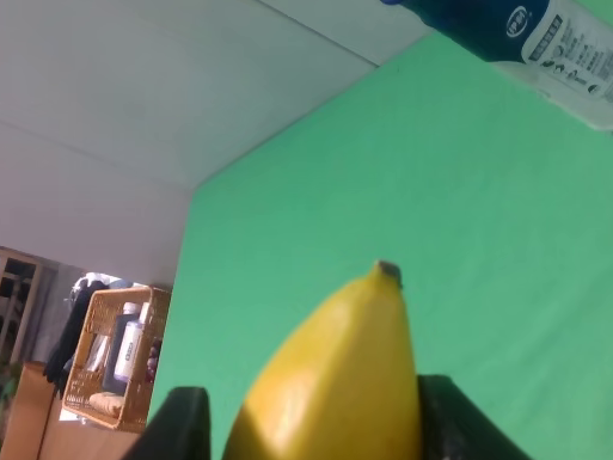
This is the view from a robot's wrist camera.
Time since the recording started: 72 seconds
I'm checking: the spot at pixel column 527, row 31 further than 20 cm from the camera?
yes

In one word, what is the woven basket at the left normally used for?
Storage

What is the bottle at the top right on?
The bottle is on a green surface.

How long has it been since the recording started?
It has been 72 seconds since the recording started.

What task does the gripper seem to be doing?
Picking up or moving a yellow object

